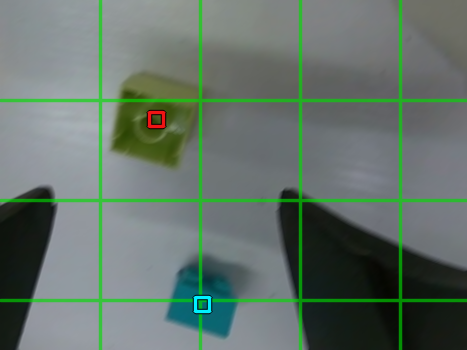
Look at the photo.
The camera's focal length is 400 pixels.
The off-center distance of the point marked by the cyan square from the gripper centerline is 0.017 m right.
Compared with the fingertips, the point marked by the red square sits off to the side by 0.005 m left.
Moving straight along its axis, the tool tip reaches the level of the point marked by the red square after 0.037 m.
